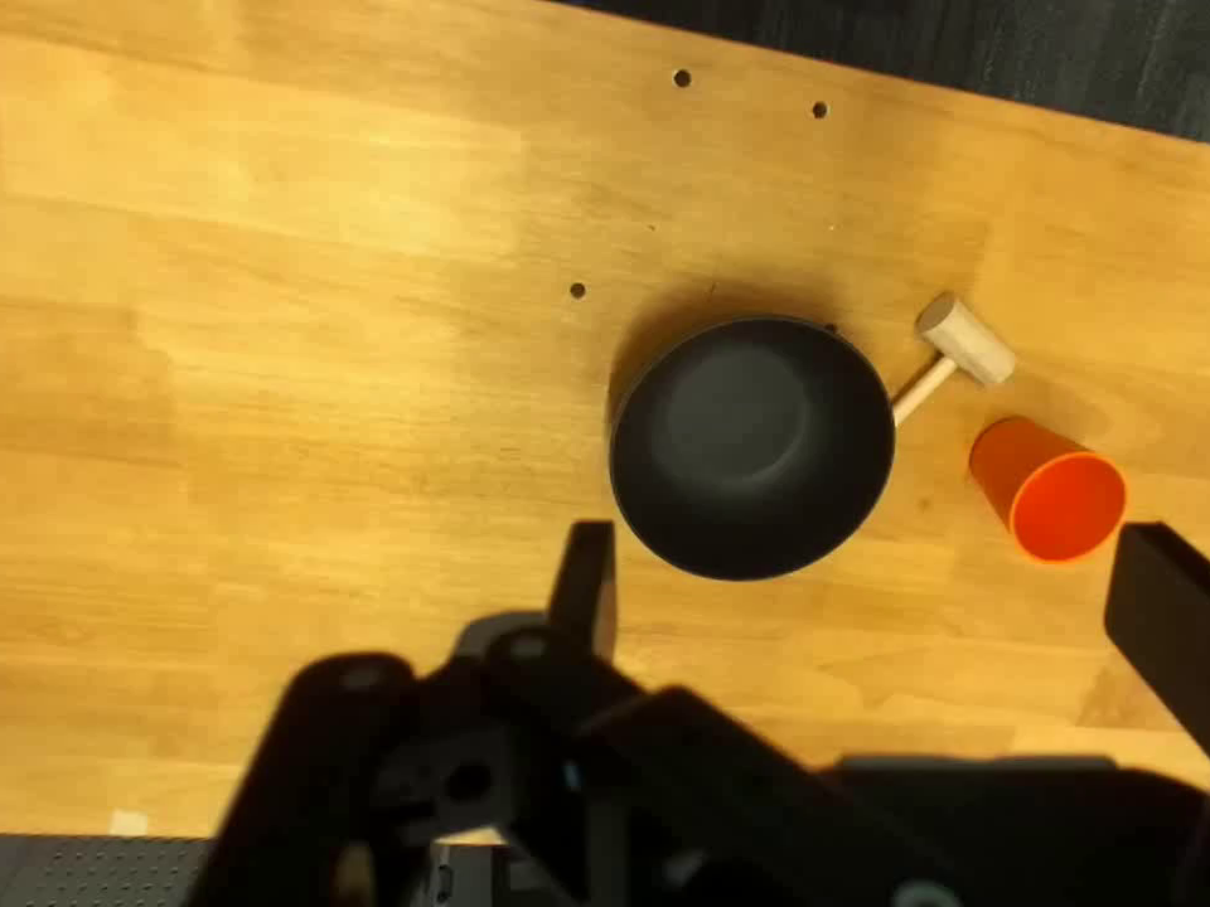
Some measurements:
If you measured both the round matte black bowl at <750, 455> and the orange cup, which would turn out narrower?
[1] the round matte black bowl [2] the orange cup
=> 2
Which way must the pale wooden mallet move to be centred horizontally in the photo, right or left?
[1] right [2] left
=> 2
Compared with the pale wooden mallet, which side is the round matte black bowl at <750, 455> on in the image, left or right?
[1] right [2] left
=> 2
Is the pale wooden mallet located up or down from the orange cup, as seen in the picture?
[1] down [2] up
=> 2
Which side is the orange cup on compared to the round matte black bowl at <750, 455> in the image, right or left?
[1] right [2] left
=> 1
